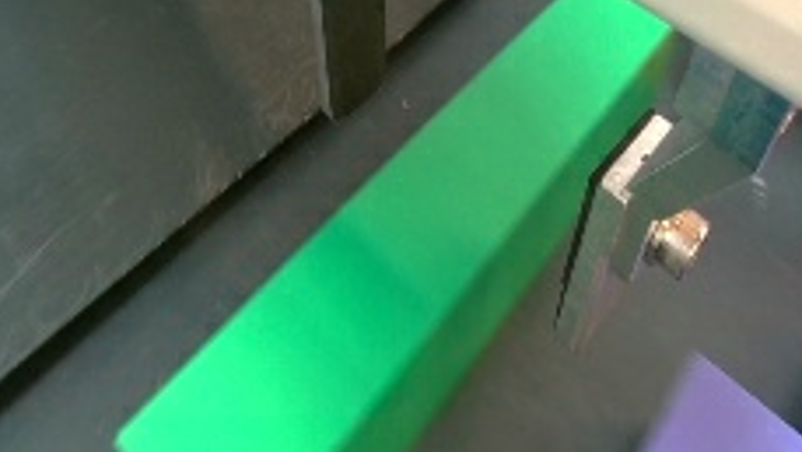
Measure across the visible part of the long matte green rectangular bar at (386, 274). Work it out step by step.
Real span ≈ 5.4 cm
Opposite edges: (325, 228), (481, 347)
Apparent span = √((481 − 325)² + (347 − 228)²) = 196 px
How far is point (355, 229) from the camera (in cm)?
14.4
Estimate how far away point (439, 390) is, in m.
0.155
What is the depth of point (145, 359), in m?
0.166
